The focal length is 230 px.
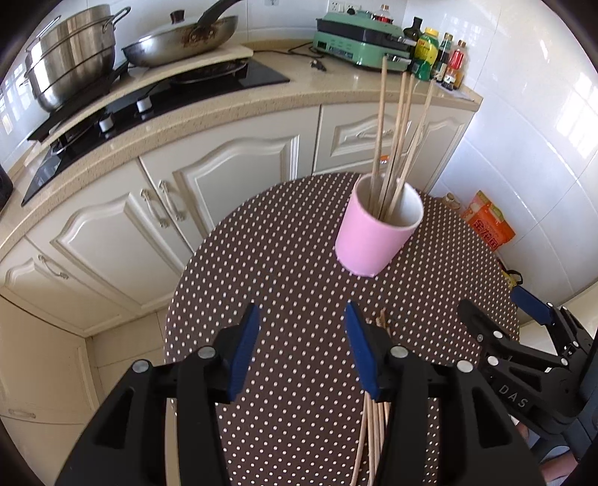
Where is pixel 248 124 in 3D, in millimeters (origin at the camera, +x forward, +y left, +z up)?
(405, 106, 253)

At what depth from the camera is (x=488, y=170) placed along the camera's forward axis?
2.406 ft

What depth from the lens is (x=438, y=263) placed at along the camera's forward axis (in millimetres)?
312

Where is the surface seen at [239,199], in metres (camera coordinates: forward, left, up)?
(0.584, 0.163, 0.134)

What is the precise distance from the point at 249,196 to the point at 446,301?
51.5cm

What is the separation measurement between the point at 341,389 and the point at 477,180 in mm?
1099

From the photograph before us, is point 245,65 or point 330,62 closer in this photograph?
point 245,65

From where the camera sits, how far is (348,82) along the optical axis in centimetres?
45.0

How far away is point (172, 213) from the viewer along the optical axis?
0.496 meters

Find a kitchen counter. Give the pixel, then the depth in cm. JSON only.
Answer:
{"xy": [224, 108], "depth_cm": 34.5}

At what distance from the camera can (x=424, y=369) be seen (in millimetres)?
64

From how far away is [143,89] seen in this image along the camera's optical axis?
0.328 m

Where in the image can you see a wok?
(179,37)

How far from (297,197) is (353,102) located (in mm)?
318

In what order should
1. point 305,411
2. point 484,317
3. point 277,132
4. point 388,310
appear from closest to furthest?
point 484,317 → point 305,411 → point 388,310 → point 277,132

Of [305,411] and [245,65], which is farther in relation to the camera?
[245,65]

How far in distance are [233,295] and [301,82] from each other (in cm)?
46.7

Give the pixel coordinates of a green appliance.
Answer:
[358, 37]

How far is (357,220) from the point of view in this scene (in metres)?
0.223

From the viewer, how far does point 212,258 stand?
0.293 metres

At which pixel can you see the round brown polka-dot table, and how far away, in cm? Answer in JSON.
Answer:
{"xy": [283, 246], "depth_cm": 30.9}

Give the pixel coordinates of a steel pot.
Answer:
(71, 63)

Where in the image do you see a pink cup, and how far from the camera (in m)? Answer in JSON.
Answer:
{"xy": [373, 239], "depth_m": 0.224}
